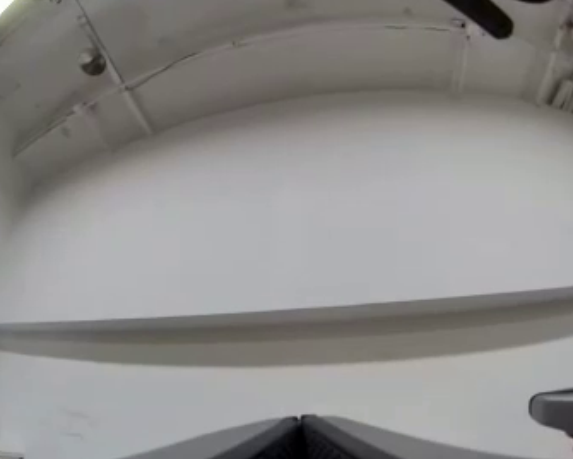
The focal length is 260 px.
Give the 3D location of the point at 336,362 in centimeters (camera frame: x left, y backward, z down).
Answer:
(-17.2, -78.3, 44.6)

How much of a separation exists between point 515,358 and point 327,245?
0.812 m

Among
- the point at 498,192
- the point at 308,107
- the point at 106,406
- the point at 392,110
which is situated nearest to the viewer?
the point at 106,406

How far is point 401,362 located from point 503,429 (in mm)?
433

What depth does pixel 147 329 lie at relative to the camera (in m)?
0.977

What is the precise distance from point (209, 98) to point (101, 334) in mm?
1671

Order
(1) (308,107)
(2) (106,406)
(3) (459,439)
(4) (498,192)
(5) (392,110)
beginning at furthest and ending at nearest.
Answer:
(1) (308,107) → (5) (392,110) → (4) (498,192) → (2) (106,406) → (3) (459,439)

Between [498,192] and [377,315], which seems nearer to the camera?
[377,315]

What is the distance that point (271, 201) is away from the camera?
113.2 centimetres

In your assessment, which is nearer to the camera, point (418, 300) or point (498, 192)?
point (418, 300)

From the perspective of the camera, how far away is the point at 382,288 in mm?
766

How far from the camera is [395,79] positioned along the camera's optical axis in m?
1.662

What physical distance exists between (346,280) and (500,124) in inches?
58.79

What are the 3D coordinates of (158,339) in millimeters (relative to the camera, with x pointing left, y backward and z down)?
(559, -962, 451)

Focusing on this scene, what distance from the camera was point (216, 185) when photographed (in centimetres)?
129.2

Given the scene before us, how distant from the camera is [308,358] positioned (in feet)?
2.650

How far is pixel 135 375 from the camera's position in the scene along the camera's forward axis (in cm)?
86.6

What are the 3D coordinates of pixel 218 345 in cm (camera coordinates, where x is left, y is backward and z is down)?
(27.0, -90.3, 43.8)

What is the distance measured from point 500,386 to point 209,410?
103.8cm

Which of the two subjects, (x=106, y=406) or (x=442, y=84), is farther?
(x=442, y=84)

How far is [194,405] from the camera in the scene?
758 mm

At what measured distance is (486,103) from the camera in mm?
1508

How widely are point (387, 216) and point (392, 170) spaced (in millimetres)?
295
